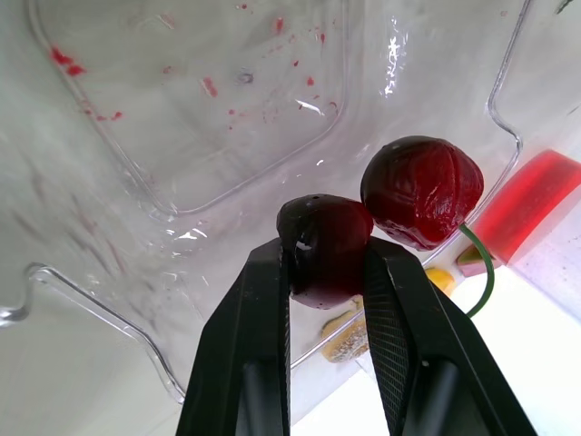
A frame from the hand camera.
Q: How far away does point column 58, row 227 sit from the point where this was shot? Answer in a sentence.
A: It's about 12.0 centimeters away.
Q: Of point column 166, row 300 and point column 444, row 215, which one is farther from the camera? Tell me briefly.
A: Point column 166, row 300, I'd say.
Q: Measure point column 166, row 300 to point column 444, row 215, straight line. Tell me briefly.
A: roughly 13.8 centimeters
Q: Any idea how far point column 64, row 232 is from point column 58, row 227? Answer in a sentence.
A: That's roughly 0.3 centimeters.
Q: please estimate depth for point column 112, row 193
Tell me briefly.
A: 12.6 centimeters.
Q: For this image, determine the depth of point column 48, row 225. Tell me briefly.
A: 11.8 centimeters or so.
Q: Of point column 93, row 84 and point column 64, row 232, which lies nearer to the camera? Tell me briefly.
A: Should be point column 93, row 84.
Q: Measure how far point column 112, row 193 and point column 48, row 225 are from each other. Tell me briefly.
A: 2.2 centimeters or so.
